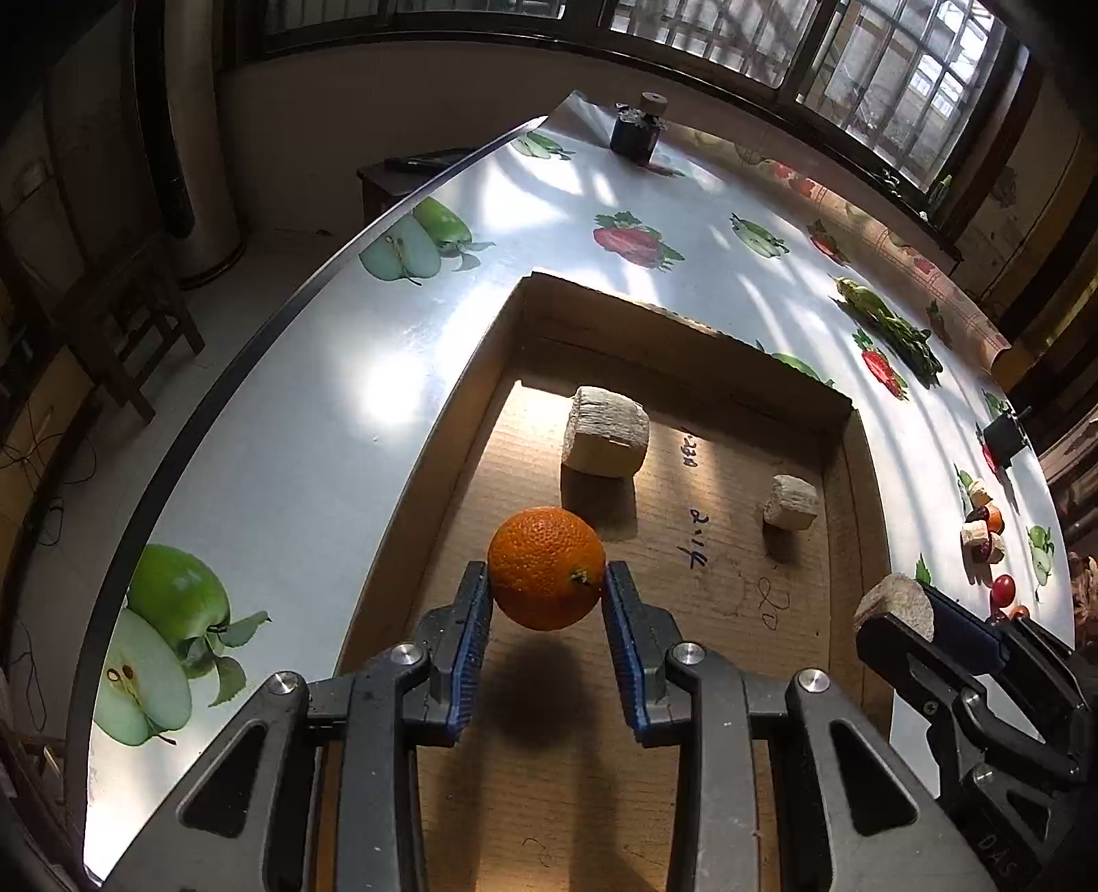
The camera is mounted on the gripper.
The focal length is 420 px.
Input: Could a parallel gripper set to 2 inches close around the small orange at 547,562? True or false?
Output: true
